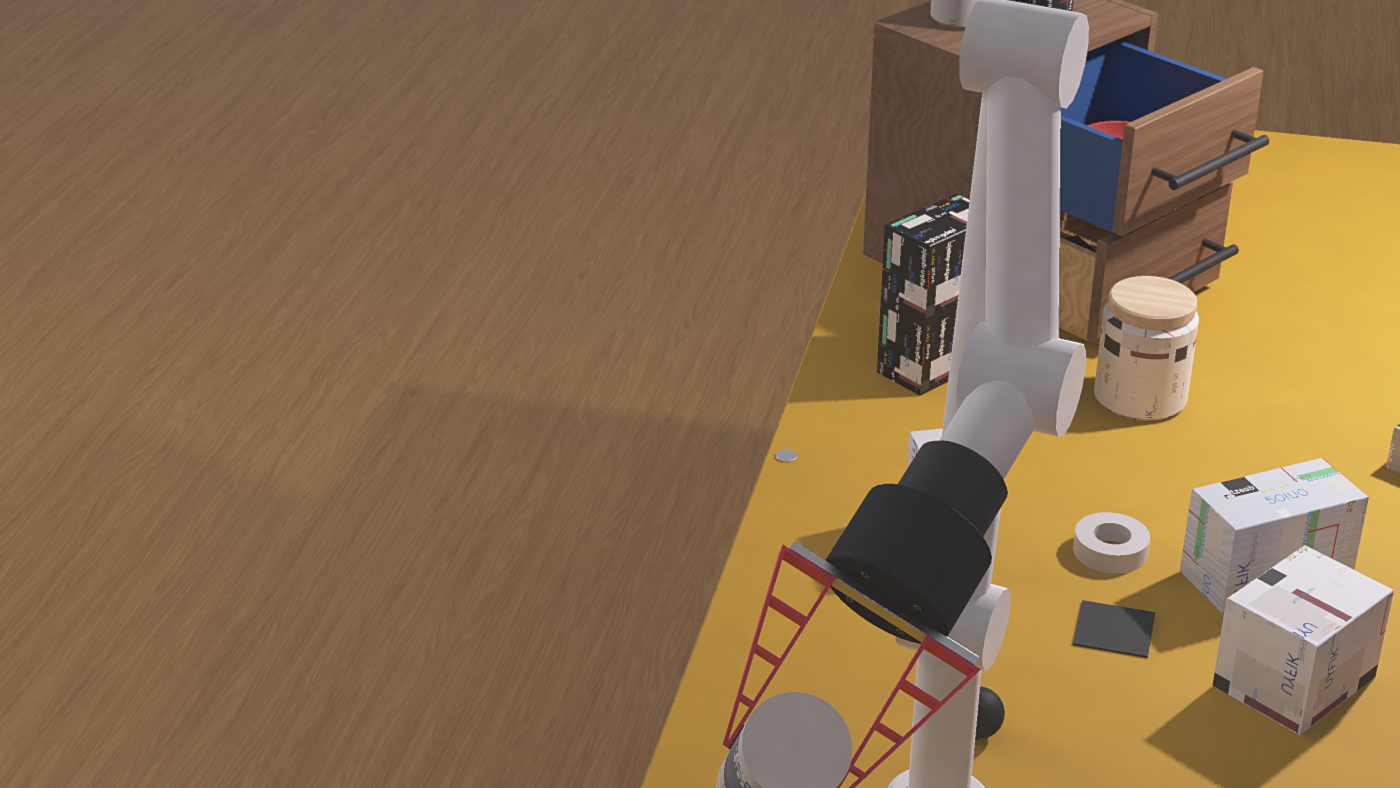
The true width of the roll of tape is 0.06 m.
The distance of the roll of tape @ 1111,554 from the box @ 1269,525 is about 0.14 m.
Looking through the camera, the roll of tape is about 1.82 m away.
